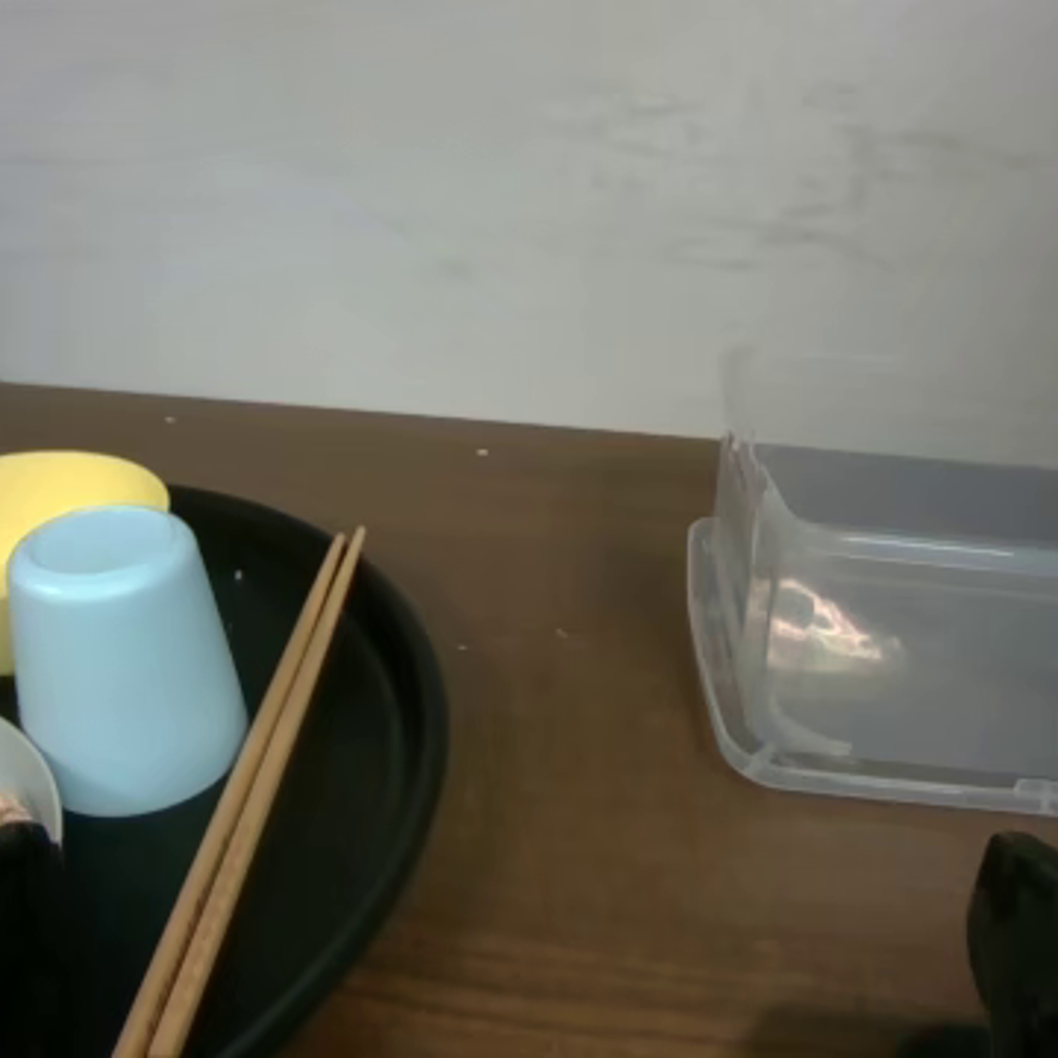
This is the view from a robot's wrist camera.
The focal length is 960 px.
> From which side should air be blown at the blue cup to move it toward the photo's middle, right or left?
left
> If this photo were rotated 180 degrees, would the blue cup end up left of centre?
no
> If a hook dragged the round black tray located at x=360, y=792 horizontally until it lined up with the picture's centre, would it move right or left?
right
